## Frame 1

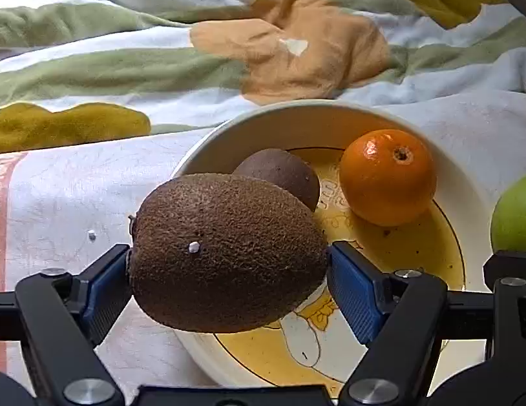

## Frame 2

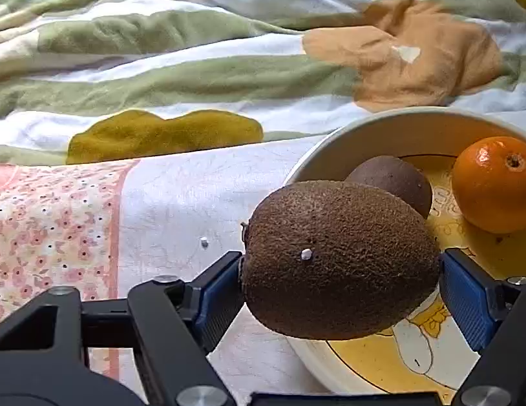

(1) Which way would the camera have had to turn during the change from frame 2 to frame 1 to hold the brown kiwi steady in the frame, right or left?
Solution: left
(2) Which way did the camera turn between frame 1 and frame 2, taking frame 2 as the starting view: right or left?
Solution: right
